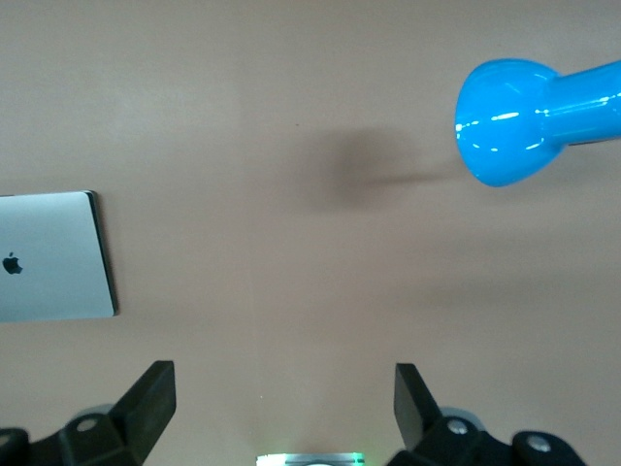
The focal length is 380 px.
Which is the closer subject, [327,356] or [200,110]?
[200,110]

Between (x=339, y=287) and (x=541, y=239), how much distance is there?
332 mm

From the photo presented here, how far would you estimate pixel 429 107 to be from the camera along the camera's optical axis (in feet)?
1.825

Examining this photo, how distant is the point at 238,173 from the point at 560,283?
549mm

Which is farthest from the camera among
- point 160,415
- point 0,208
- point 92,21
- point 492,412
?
point 492,412

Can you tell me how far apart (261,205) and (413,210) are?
239 mm

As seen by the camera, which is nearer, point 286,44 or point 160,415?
point 160,415

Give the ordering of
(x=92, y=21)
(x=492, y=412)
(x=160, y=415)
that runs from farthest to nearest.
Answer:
(x=492, y=412)
(x=92, y=21)
(x=160, y=415)

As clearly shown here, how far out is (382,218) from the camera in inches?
23.33

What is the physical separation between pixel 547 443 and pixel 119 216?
2.068 ft

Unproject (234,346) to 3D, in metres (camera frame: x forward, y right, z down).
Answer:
(0.641, -0.134, 0.191)

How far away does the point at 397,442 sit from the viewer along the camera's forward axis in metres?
0.675

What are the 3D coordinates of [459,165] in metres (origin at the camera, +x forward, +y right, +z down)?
(0.573, 0.224, -0.106)

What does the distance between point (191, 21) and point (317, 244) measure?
1.235 feet

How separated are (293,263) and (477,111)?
36.2 centimetres

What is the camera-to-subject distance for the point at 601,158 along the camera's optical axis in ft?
1.856

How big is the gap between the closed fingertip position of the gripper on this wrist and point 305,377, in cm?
52.2

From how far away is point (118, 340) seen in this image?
643 millimetres

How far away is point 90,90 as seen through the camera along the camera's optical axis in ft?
1.837

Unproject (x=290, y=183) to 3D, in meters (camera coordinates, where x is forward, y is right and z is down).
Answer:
(0.583, -0.035, -0.080)

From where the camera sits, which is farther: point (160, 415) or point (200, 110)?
point (200, 110)

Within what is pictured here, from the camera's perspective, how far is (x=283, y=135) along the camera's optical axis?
56.9 cm

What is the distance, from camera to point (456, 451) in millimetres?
94

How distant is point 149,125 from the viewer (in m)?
0.569

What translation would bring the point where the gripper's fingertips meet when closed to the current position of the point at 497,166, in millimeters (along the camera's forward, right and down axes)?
(181, 181, -123)

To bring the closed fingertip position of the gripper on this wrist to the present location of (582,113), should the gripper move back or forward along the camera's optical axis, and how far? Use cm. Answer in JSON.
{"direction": "forward", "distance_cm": 11.7}

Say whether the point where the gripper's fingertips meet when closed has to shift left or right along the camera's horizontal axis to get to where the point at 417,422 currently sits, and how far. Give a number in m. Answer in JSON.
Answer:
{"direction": "right", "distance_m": 0.044}
